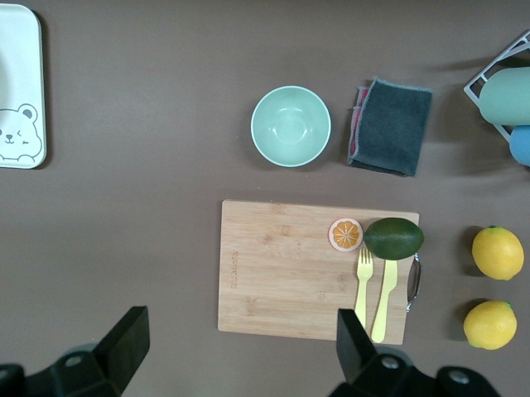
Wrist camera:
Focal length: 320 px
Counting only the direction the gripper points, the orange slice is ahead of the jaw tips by 0.365m.
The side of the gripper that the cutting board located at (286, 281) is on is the right.
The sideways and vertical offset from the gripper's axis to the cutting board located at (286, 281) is 0.047m to the right and 0.126m down.
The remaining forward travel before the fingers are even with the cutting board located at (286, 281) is 0.377m.
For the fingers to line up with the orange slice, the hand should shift 0.144m to the right.
